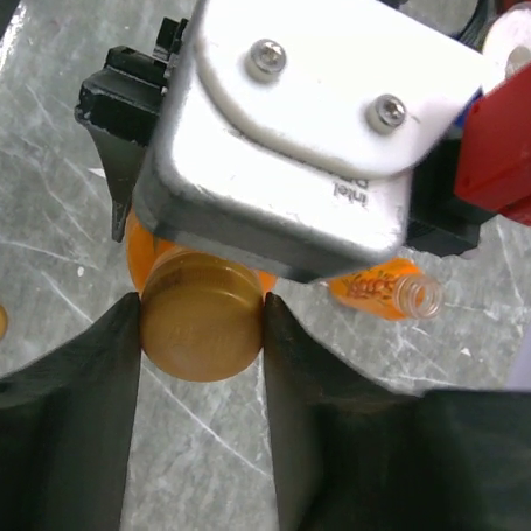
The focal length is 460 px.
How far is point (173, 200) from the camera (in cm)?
6.5
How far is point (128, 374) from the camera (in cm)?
11.3
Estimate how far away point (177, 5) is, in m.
0.406
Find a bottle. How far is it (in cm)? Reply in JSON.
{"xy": [392, 291], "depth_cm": 41.3}
